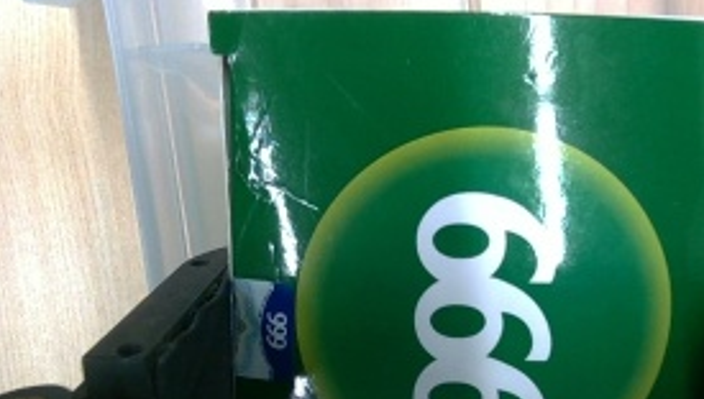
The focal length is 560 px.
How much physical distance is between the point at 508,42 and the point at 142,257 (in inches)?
6.52

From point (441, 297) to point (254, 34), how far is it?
0.043 meters

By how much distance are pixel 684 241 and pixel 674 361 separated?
0.018 m

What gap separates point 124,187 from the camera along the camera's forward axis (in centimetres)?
20.2

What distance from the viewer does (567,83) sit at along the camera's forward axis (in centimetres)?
7.1

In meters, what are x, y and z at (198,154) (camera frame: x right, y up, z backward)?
(-0.052, 0.015, -0.201)

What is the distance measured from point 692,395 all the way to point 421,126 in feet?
0.182

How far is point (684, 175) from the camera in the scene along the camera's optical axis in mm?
71

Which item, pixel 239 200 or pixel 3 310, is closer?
pixel 239 200

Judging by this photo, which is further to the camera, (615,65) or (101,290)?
(101,290)

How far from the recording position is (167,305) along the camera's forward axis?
0.076m

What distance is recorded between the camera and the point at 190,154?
201 mm

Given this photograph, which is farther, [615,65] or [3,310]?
[3,310]

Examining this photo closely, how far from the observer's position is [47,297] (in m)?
0.204

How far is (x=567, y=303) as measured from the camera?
2.87 inches

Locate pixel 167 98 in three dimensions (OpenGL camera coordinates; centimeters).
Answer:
(-6.2, 3.4, -20.1)

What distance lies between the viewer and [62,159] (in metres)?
0.203

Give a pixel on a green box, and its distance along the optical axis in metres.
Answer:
(490, 290), 0.074 metres
